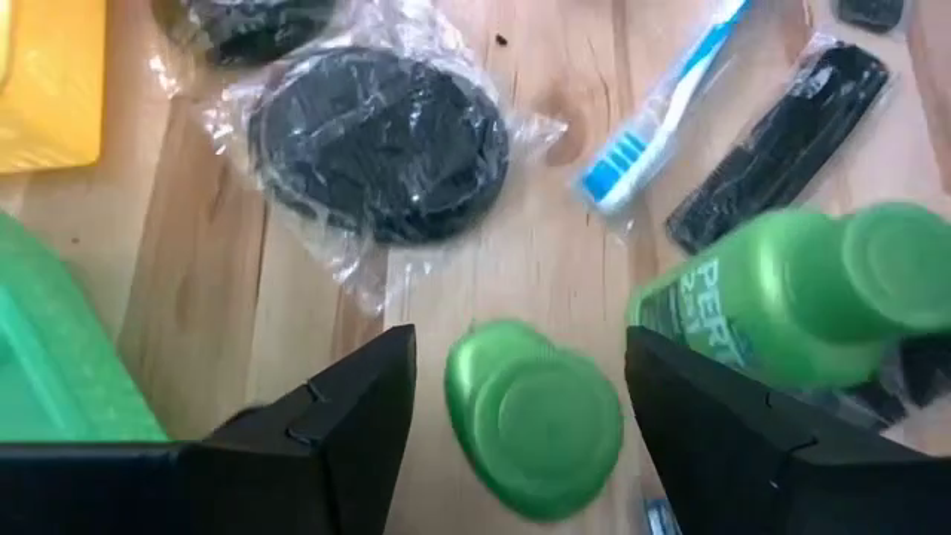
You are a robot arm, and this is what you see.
1. If I tell the robot to shift its gripper rightward in the camera frame, will that help it reach the stubby green plastic bottle at (794, 302)?
Yes.
2. If the camera were rotated 180 degrees about its viewing axis, would the stubby green plastic bottle at (794, 302) appear to the right of the gripper?
No.
